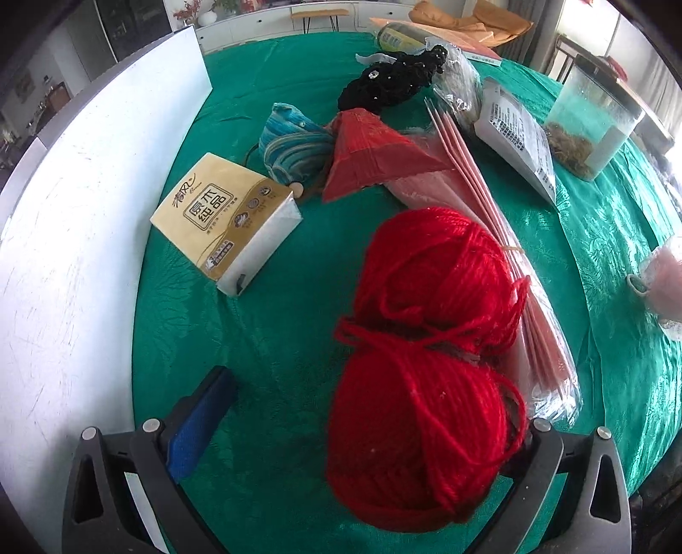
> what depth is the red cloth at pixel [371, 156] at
around 9.5 cm
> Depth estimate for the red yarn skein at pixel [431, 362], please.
around 7.1 cm
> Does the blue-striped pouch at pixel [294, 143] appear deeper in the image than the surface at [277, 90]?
no
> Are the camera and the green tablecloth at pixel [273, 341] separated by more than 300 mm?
no
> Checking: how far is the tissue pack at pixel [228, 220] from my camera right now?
around 11.5 cm
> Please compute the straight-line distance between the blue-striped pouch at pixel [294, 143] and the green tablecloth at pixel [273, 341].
around 11.0 cm
